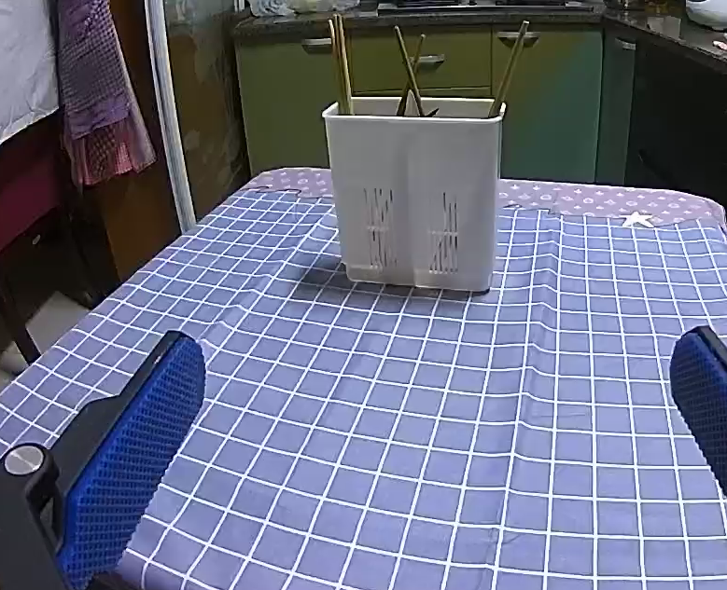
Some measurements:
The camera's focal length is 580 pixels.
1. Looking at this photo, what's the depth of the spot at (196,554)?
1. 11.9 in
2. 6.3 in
1.
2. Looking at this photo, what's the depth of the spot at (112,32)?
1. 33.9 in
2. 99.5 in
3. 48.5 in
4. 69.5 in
3.
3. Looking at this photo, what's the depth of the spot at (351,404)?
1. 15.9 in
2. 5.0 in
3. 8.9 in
1.
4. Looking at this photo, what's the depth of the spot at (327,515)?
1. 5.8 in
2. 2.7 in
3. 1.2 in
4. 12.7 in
4.
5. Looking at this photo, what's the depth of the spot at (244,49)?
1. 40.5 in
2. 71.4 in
2.
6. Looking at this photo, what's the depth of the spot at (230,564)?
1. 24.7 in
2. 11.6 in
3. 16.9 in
2.
